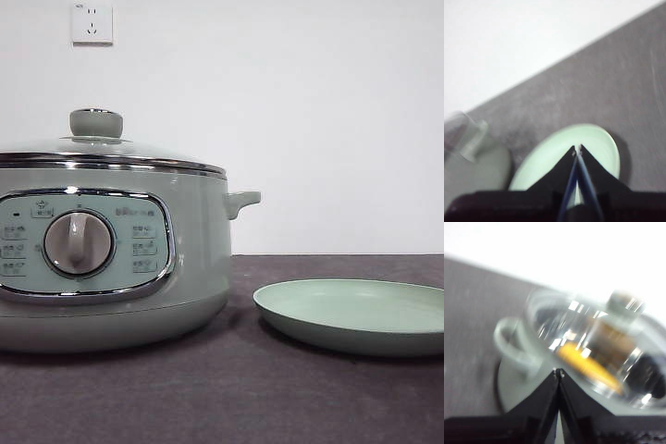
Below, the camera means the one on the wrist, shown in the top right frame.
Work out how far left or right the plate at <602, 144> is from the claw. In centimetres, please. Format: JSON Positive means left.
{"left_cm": -3.9}

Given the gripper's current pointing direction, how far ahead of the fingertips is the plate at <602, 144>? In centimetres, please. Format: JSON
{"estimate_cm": 19.0}

